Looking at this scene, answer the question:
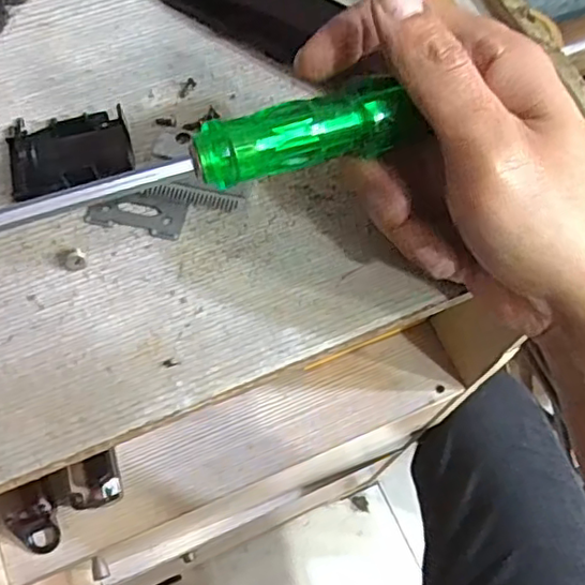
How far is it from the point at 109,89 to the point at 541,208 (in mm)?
204

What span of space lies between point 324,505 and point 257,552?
5.09 inches

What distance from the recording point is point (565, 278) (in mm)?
221

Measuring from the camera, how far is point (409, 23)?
0.699ft

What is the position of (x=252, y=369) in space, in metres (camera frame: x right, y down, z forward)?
(-0.016, 0.030, 0.265)

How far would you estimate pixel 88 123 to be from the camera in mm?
292

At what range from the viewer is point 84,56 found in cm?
32.0

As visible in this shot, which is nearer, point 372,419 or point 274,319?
point 274,319

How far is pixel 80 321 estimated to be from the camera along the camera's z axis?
270 millimetres

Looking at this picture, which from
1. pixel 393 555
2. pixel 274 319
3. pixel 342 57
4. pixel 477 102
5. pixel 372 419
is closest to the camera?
pixel 477 102

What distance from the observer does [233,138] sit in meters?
0.219

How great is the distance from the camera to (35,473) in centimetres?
24.9

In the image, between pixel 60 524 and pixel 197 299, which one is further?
pixel 60 524

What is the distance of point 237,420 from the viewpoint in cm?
52.9

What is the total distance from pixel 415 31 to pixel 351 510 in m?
0.999

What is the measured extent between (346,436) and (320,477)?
0.258 metres

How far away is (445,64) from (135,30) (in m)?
0.177

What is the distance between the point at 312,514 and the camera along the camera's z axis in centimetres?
109.2

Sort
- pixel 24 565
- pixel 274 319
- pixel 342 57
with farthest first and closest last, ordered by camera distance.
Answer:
1. pixel 24 565
2. pixel 274 319
3. pixel 342 57

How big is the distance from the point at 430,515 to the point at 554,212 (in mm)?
487

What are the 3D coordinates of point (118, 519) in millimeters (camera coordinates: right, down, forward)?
(-129, 168, 497)

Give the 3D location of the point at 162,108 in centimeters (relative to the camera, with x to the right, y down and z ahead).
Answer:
(-6.0, -8.4, 30.8)

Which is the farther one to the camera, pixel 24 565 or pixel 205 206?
pixel 24 565
